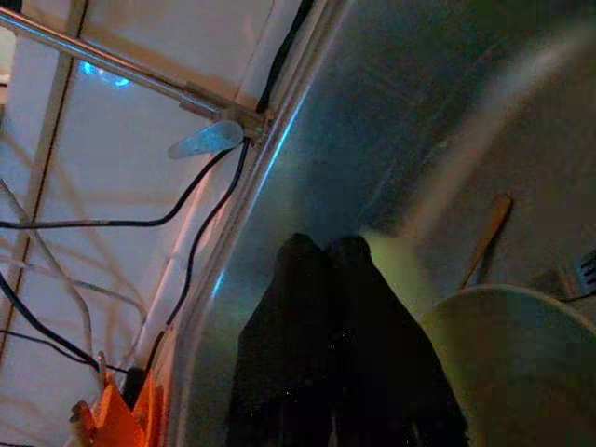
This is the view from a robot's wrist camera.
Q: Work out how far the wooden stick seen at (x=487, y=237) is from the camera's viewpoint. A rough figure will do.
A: The camera is 33 centimeters from the wooden stick seen at (x=487, y=237).
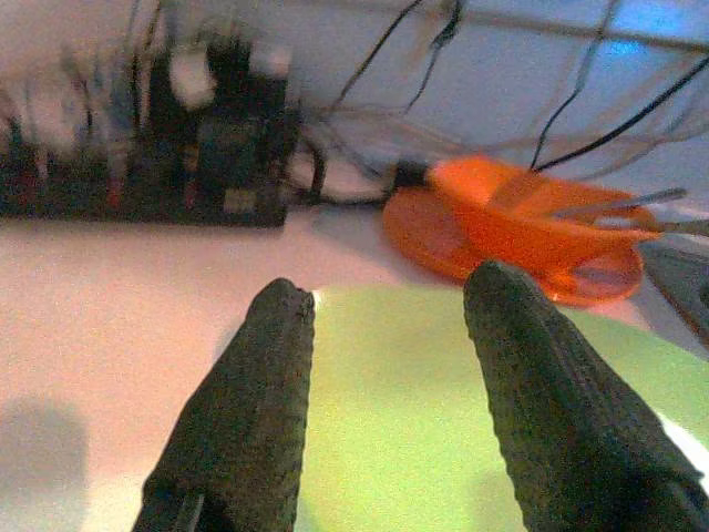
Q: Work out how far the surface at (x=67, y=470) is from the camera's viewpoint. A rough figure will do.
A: The camera is 17 centimeters from the surface at (x=67, y=470).
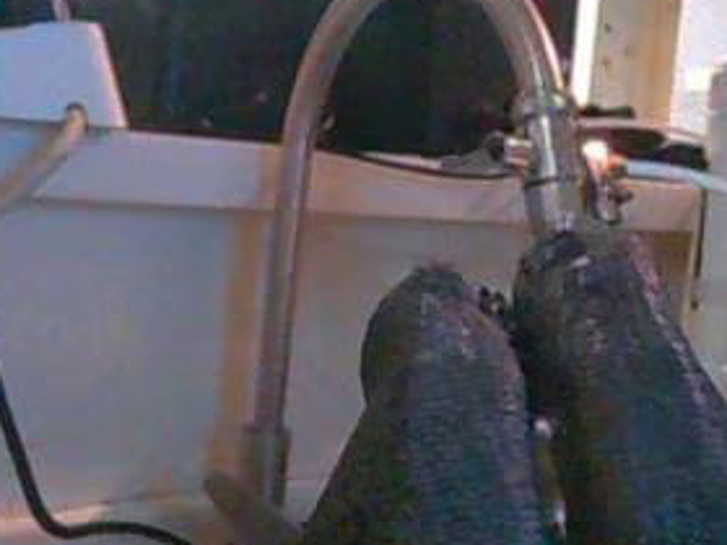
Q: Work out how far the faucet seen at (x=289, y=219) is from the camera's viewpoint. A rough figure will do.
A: The camera is 55 centimeters from the faucet seen at (x=289, y=219).
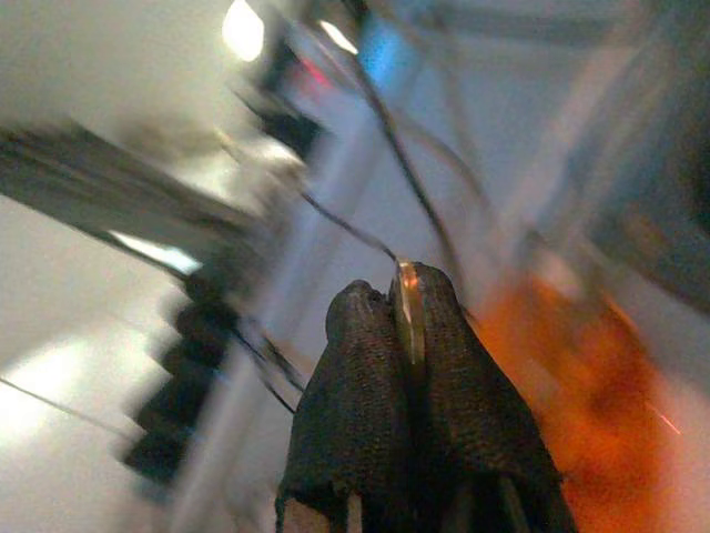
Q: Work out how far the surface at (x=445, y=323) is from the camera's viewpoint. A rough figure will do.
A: The camera is 7 centimeters from the surface at (x=445, y=323).
